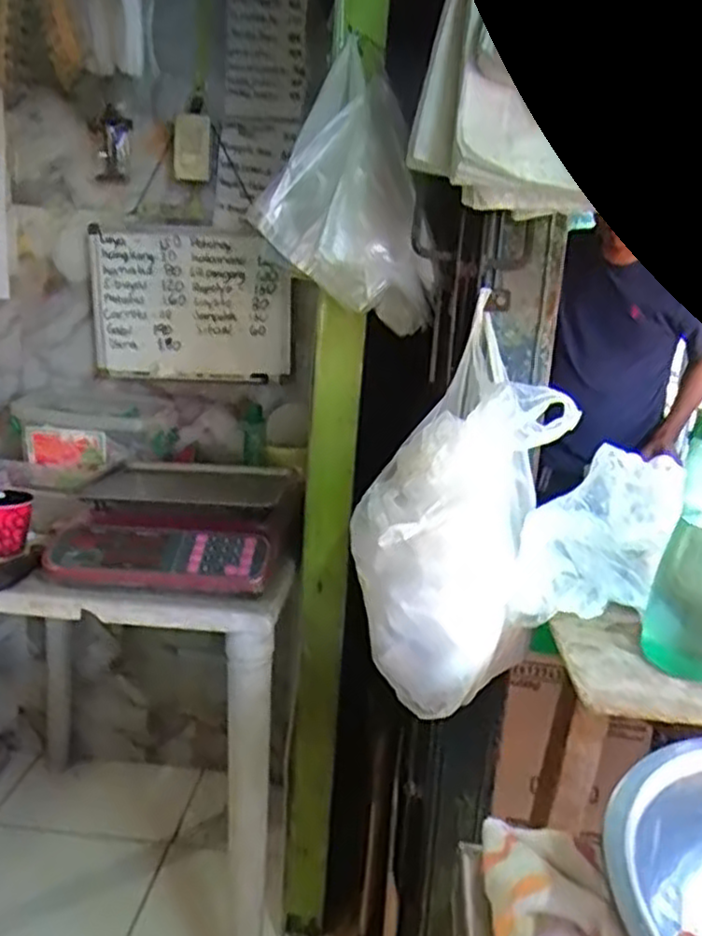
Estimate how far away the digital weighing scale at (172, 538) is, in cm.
120.1
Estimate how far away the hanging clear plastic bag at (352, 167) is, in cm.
97.2
